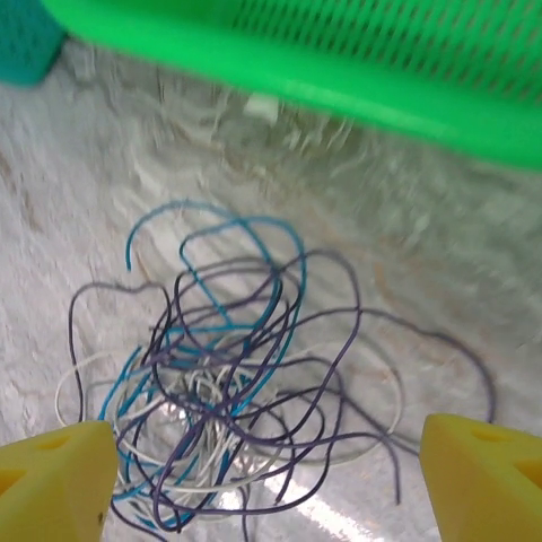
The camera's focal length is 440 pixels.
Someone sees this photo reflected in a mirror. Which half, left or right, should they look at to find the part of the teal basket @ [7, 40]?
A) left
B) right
B
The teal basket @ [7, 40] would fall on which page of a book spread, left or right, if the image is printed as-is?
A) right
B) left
B
